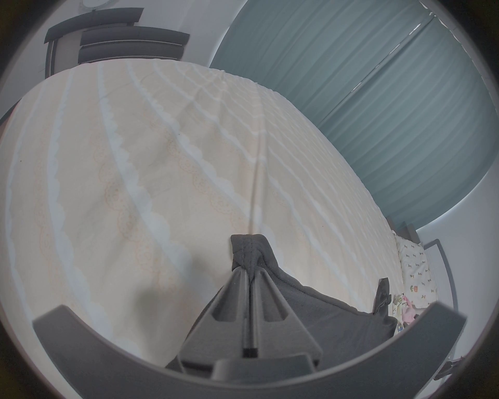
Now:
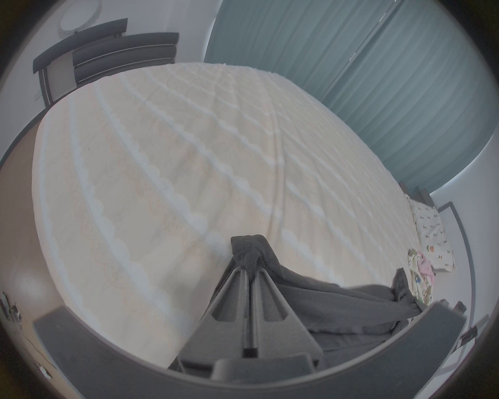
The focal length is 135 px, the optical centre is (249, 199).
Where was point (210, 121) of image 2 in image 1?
[164, 136]
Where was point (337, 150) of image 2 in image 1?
[334, 186]
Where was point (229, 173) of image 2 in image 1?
[161, 237]
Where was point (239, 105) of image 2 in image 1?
[219, 117]
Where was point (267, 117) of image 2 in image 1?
[254, 138]
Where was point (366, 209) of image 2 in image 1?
[360, 265]
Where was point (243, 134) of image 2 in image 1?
[209, 161]
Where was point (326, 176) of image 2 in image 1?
[320, 229]
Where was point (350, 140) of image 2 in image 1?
[345, 173]
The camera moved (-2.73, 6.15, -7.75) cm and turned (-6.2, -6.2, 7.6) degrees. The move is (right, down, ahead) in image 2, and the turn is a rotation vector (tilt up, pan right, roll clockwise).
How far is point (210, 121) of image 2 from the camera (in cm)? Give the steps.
In image 1: (164, 136)
Lens distortion: too large to triangulate
Estimated depth ≈ 21.8 cm
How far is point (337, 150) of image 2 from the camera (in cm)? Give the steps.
In image 1: (334, 186)
Lens distortion: too large to triangulate
Estimated depth ≈ 39.7 cm
